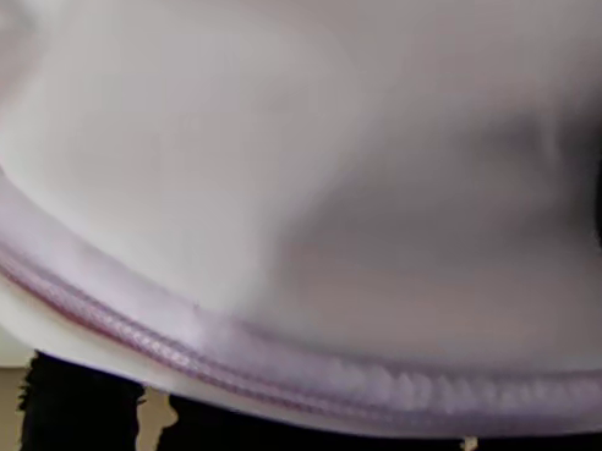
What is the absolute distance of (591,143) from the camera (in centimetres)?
9.4

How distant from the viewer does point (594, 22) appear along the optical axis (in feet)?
0.29

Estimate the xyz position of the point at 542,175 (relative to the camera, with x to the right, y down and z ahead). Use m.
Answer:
(0.036, -0.007, 0.096)

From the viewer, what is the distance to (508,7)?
8.8 cm

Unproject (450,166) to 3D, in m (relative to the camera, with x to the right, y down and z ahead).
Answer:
(0.022, -0.009, 0.098)

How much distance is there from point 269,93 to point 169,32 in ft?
0.05

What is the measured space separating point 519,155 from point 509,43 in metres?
0.02

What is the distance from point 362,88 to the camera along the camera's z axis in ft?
0.31

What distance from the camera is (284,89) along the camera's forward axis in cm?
9.6

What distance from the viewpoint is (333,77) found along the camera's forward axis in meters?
0.09

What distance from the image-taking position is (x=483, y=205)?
0.10 m

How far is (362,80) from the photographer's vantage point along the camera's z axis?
94 millimetres

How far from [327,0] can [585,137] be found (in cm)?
4.3

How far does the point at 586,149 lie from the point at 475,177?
0.68 inches

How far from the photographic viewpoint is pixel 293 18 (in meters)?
0.09

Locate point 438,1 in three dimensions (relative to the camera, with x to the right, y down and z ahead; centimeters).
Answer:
(1.9, -3.1, 8.9)
